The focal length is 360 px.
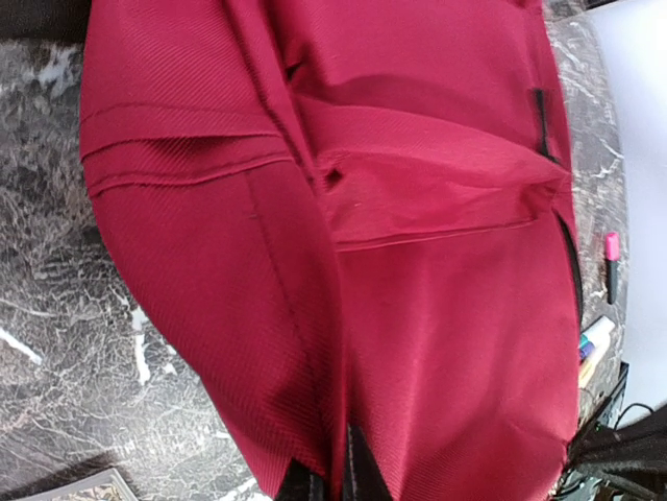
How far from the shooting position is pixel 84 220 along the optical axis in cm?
13.8

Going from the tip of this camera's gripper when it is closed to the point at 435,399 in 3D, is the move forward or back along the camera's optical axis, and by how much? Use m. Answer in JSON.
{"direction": "forward", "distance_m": 0.067}

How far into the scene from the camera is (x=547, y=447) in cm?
16.4

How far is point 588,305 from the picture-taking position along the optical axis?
36.9 cm

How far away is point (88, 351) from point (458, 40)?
28.2cm

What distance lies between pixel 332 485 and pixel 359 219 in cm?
12.2

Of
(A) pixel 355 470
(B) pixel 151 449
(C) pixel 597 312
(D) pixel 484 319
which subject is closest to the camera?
(A) pixel 355 470

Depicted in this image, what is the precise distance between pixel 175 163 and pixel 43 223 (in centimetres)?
9.0

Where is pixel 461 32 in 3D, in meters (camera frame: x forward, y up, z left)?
(0.199, 0.148, -0.093)

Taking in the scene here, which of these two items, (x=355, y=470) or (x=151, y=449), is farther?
(x=151, y=449)

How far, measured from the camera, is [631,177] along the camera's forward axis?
1.464 feet

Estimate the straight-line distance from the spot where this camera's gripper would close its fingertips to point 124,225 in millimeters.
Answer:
88

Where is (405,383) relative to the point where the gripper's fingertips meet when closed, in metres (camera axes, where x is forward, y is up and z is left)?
(0.062, -0.006, -0.035)

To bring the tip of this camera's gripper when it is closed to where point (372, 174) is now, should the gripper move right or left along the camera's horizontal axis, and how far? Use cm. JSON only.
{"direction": "right", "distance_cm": 2.0}

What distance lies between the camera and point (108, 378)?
0.14 meters

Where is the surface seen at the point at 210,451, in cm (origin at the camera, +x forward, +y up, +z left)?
(16.8, -10.9, 6.3)

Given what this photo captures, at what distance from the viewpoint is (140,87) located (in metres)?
0.10

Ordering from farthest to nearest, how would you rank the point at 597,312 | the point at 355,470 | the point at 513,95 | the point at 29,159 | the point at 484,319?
the point at 597,312 > the point at 513,95 > the point at 484,319 > the point at 29,159 > the point at 355,470

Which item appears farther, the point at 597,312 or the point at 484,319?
the point at 597,312

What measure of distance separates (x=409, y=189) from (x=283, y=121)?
0.08 meters

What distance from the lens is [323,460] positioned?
7.4 cm

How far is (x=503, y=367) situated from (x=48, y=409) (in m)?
0.25

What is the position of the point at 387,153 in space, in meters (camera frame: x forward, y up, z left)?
(0.154, 0.044, -0.028)

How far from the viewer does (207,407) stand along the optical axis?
16.8cm

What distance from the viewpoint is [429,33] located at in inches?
7.46

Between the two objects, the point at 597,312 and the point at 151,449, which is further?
the point at 597,312

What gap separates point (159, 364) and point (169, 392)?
0.052 ft
